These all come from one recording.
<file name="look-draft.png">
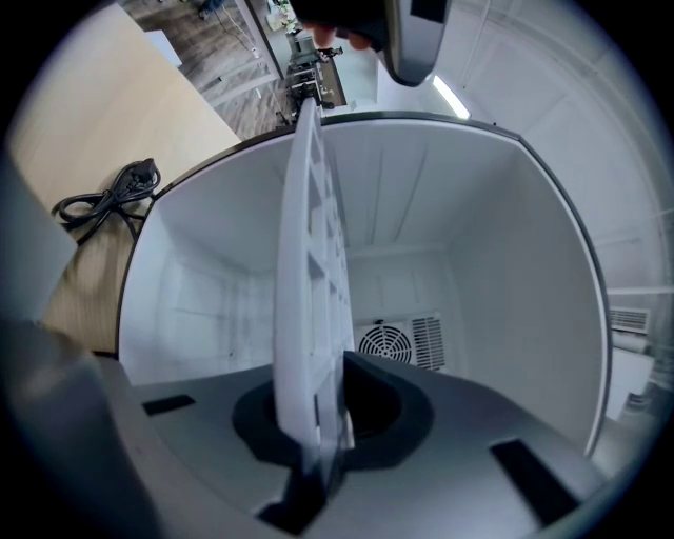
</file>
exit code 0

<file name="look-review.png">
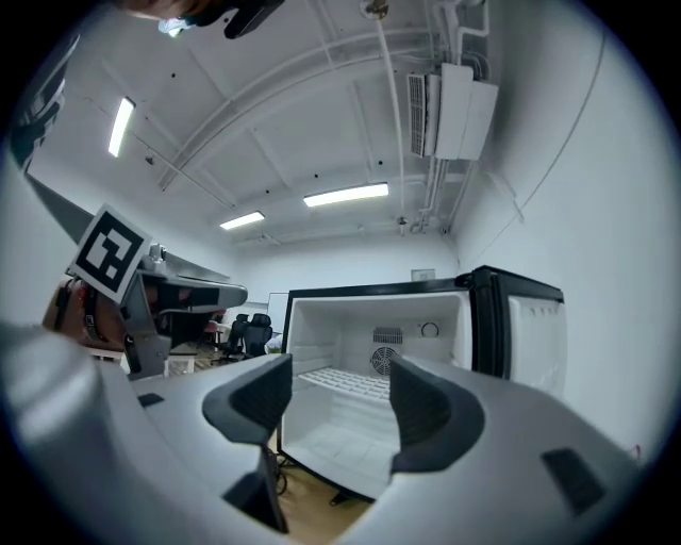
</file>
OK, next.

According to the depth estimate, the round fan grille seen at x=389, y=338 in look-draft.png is 22 cm from the camera.
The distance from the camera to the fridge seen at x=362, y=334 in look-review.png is 49 cm.
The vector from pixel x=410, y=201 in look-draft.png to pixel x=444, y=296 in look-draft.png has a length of 17 cm.
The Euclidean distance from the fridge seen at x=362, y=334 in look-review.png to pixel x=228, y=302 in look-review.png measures 41 cm.
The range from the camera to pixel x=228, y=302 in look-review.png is 17 cm.
